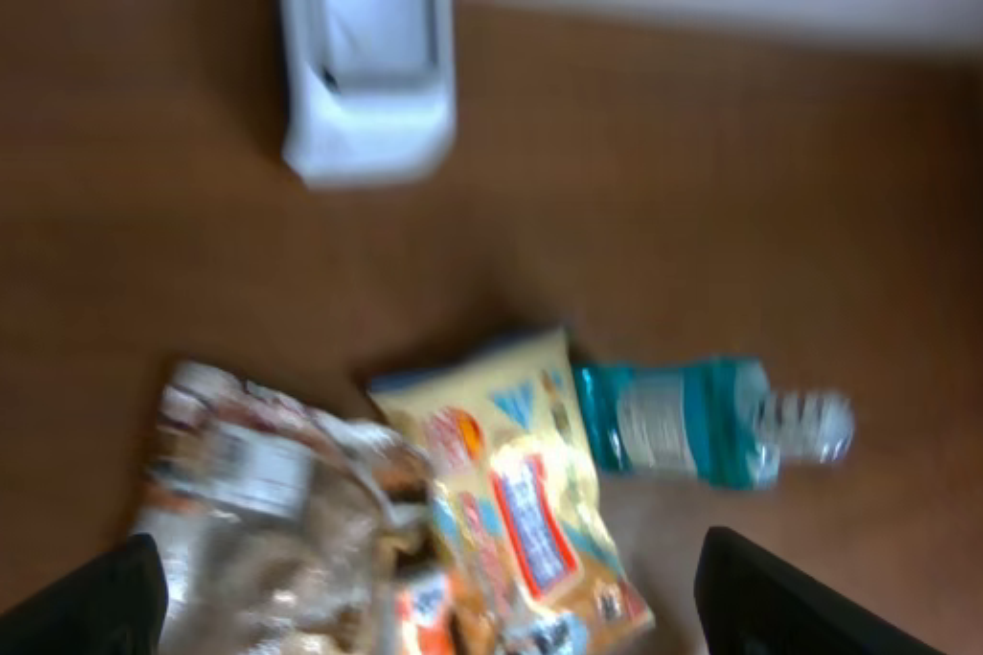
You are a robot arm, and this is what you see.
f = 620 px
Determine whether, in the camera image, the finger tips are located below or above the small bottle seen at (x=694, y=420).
below
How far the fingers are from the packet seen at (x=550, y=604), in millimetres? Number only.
329
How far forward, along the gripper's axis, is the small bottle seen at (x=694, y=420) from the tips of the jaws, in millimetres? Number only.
241
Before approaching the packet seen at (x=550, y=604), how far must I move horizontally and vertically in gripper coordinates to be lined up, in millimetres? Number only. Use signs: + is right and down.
[72, 244]
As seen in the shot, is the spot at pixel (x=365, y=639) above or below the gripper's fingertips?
below
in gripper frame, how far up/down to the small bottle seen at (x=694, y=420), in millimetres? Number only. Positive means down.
129
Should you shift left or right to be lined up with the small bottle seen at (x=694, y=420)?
right
